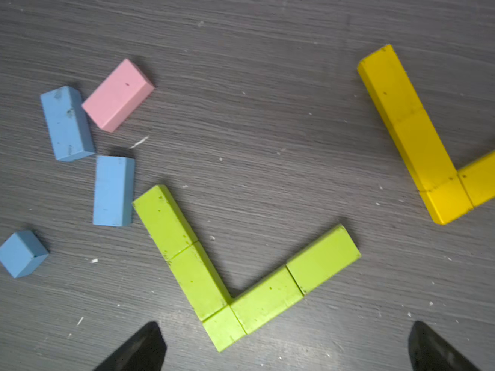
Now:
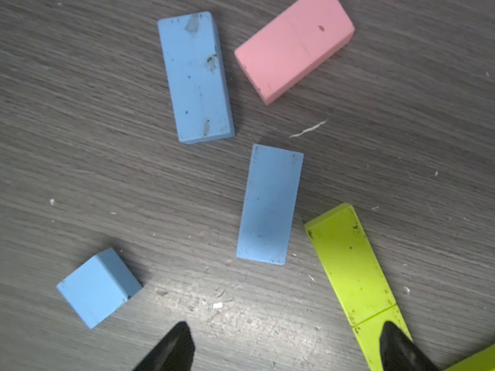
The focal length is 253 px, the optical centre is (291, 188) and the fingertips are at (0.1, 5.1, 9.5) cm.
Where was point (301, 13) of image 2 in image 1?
[115, 78]
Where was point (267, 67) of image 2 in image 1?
[99, 111]
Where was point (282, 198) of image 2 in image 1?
[117, 186]
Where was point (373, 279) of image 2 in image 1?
[175, 229]
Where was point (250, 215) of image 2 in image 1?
[98, 198]
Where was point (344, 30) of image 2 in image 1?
[140, 83]
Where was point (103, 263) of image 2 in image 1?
[21, 238]
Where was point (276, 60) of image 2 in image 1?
[104, 107]
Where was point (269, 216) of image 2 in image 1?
[110, 197]
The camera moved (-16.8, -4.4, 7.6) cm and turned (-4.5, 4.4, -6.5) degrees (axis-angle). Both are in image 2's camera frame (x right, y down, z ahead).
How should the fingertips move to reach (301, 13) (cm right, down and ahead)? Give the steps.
Match in image 1: (115, 78)
Lens distortion: small
Corrected for the turn = (115, 78) rotated by (4.5, -4.4, 6.5) degrees = (92, 23)
Disparity in x = 92 - 301 = -209 px
Pixels from centre = 92 - 291 = -199 px
Depth = (focal length * move right - pixels from centre * move ahead) / disparity = (253 * (-16.8) - (-199) * 7.6) / (-209) = (-4250.4 - (-1512.4)) / (-209) = -2738 / (-209) = 13.1 cm
Right of the camera ≈ 0.5 cm
Down from the camera ≈ -8.5 cm
Offset = (right, down, depth) - fingertips = (0.5, -8.5, 13.1) - (0.1, 5.1, 9.5) = (0.4, -13.6, 3.6) cm
Would closing now pinch that exact spot? no
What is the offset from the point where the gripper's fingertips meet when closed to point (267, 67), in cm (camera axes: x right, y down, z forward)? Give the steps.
Match in image 1: (99, 111)
Lens distortion: small
Corrected for the turn = (99, 111) rotated by (4.5, -4.4, 6.5) degrees = (72, 58)
Disparity in x = 72 - 267 = -195 px
Pixels from centre = 72 - 291 = -219 px
Depth = (focal length * move right - pixels from centre * move ahead) / disparity = (253 * (-16.8) - (-219) * 7.6) / (-195) = (-4250.4 - (-1664.4)) / (-195) = -2586 / (-195) = 13.3 cm
Right of the camera ≈ -1.2 cm
Down from the camera ≈ -6.0 cm
Offset = (right, down, depth) - fingertips = (-1.2, -6.0, 13.3) - (0.1, 5.1, 9.5) = (-1.3, -11.1, 3.8) cm
Would closing now pinch that exact spot? no
